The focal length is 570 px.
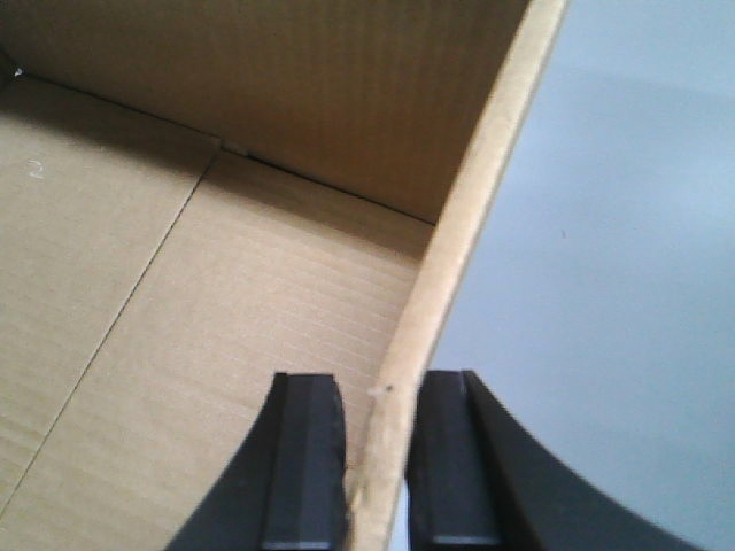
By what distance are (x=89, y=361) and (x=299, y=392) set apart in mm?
230

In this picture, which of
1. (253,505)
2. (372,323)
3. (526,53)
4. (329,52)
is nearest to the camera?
(253,505)

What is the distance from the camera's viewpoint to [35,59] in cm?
34.5

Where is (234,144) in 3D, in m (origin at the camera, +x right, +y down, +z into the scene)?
(-0.077, -0.066, 0.334)

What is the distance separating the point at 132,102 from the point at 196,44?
0.355ft

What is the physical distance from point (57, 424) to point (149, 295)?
74 mm

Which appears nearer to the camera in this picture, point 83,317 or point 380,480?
point 380,480

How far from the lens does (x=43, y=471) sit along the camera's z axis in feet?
0.88

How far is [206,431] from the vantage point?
10.81 inches

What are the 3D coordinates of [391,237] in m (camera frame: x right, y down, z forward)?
(0.014, -0.010, 0.316)

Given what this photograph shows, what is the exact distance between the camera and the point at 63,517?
0.856ft

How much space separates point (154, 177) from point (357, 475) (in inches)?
11.11

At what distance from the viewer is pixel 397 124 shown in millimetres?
244

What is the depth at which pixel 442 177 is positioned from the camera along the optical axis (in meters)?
0.27

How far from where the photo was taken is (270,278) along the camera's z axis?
1.001ft

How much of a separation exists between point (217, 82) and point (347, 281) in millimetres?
120

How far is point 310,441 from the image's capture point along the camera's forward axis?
0.09m

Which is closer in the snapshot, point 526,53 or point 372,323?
point 526,53

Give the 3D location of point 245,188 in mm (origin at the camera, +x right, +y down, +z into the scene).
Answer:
(-70, -39, 328)

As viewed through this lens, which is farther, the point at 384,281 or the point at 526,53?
the point at 384,281

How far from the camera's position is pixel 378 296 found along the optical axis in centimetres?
30.2

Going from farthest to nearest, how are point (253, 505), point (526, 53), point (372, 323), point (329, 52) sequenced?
point (372, 323) > point (329, 52) > point (526, 53) > point (253, 505)

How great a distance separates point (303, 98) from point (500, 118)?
0.16 m
